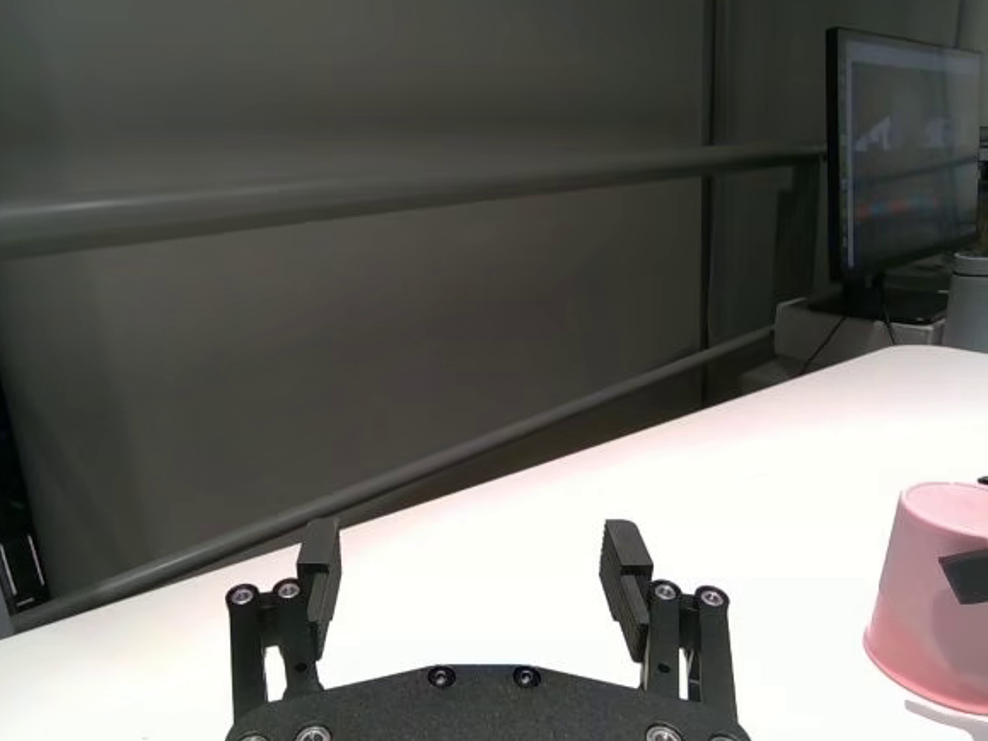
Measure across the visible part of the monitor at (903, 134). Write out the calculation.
Actual span ≈ 37.0 cm
Endpoints: (903, 40), (903, 262)
Span in the image = 262 − 40 = 222 px
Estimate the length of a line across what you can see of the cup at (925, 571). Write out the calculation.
Actual span ≈ 9.5 cm
Endpoints: (925, 484), (925, 697)
Span in the image = 697 − 484 = 213 px
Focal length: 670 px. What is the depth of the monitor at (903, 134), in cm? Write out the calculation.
Distance = focal length × actual span ÷ span in the image = 670 × 37.0 ÷ 222 = 111.7 cm
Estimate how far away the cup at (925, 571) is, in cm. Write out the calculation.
Distance = focal length × actual span ÷ span in the image = 670 × 9.5 ÷ 213 = 29.9 cm
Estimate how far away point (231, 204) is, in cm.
61.8
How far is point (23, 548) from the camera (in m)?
0.792
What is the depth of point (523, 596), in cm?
39.2
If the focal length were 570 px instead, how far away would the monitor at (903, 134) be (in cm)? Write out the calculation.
Distance = focal length × actual span ÷ span in the image = 570 × 37.0 ÷ 222 = 95.0 cm
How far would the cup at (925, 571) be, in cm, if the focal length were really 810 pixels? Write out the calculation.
Distance = focal length × actual span ÷ span in the image = 810 × 9.5 ÷ 213 = 36.1 cm
